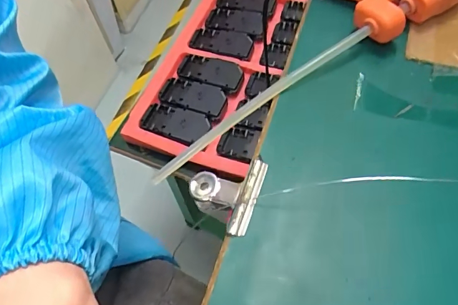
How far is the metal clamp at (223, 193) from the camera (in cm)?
24.9
